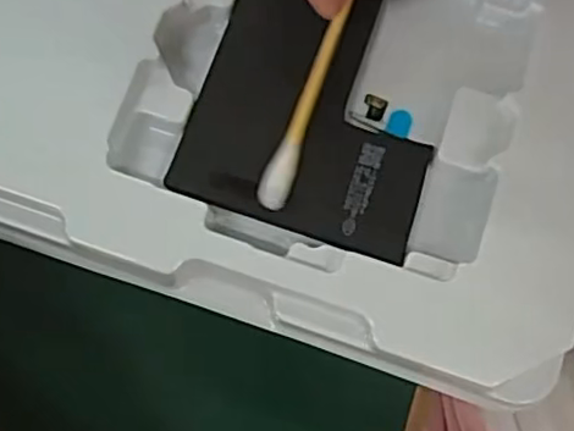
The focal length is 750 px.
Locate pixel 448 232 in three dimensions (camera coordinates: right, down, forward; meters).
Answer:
(0.040, 0.004, 0.188)

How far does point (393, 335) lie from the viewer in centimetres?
16.9

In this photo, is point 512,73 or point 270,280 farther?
point 512,73

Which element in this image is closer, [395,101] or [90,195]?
[90,195]

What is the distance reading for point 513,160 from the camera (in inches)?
7.08

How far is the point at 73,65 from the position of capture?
18.5cm

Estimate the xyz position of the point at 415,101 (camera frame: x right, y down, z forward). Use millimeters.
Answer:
(33, -30, 196)

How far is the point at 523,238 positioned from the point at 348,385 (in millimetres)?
53

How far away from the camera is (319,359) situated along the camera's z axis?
0.182m

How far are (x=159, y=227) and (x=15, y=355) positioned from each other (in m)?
0.050

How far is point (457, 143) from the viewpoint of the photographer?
186 mm

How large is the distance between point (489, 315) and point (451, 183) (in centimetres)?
3.8

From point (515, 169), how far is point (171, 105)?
0.280 feet

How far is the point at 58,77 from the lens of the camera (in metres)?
0.184

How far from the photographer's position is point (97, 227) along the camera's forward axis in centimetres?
17.3

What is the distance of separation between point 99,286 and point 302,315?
52mm

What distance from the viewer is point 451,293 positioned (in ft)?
0.562

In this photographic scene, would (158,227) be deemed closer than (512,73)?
Yes

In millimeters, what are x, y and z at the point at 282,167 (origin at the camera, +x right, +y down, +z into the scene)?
(-1, -12, 180)

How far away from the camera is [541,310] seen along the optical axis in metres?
0.169

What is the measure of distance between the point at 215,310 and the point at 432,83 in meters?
0.082
